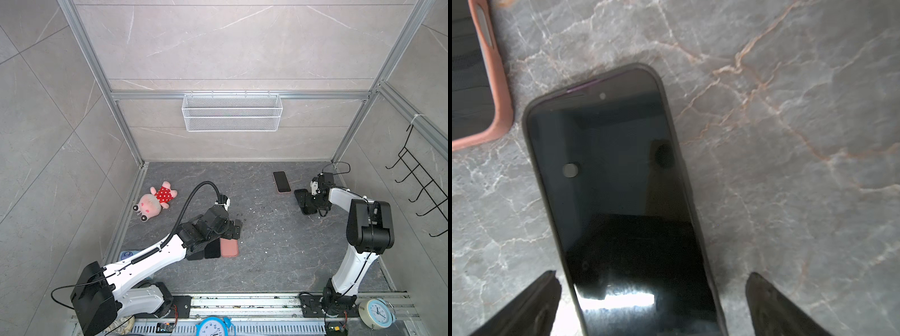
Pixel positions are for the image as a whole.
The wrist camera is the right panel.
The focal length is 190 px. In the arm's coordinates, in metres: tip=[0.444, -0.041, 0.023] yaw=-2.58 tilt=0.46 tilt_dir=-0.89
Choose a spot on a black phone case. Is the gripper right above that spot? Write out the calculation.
Black phone case: at (616, 192)
Where the gripper would land: (656, 274)
Gap right in the picture ~ -0.021 m
Gap up in the picture ~ 0.040 m
Picture right, in the arm's axes = (cos(yaw), sin(yaw)) = (cos(-2.58), sin(-2.58)) = (-0.846, -0.533)
Picture up, in the arm's axes = (-sin(yaw), cos(yaw)) = (0.533, -0.846)
Move = gap right * picture right + gap up * picture up = -0.021 * (-0.846, -0.533) + 0.040 * (0.533, -0.846) = (0.039, -0.023) m
Target = tip + move = (0.444, -0.041) + (0.039, -0.023) = (0.483, -0.064) m
Distance to move = sqrt(0.039**2 + (-0.023)**2) = 0.045 m
Lined up (within 0.02 m)? 0.045 >= 0.02, so no
